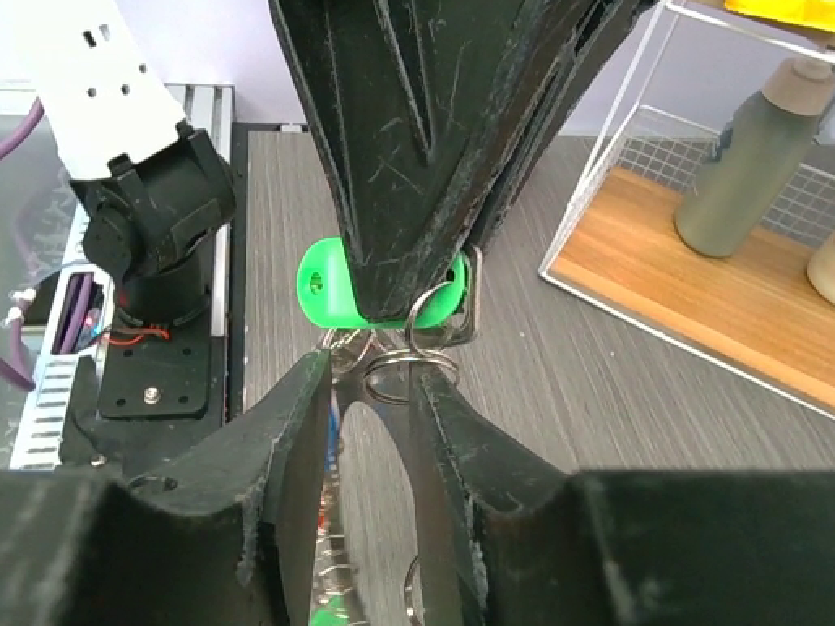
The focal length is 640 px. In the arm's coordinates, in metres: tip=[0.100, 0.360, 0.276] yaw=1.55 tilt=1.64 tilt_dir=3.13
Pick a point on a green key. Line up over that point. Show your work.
Green key: at (323, 289)
Where the gripper would land: (366, 372)
Gap right in the image ≈ -0.011 m
Gap up in the image ≈ 0.019 m
Image right, in the arm's axes = (cos(yaw), sin(yaw)) = (cos(1.55), sin(1.55)) = (0.021, 1.000)
Image up, in the arm's axes = (-sin(yaw), cos(yaw)) = (-1.000, 0.021)
Move = gap right * image right + gap up * image up = -0.011 * (0.021, 1.000) + 0.019 * (-1.000, 0.021) = (-0.019, -0.011) m
Goal = tip + move = (0.100, 0.360) + (-0.019, -0.011) = (0.081, 0.349) m
Distance to move = sqrt((-0.019)^2 + (-0.011)^2) = 0.022 m
Already lined up (within 0.02 m)? 0.022 >= 0.02, so no
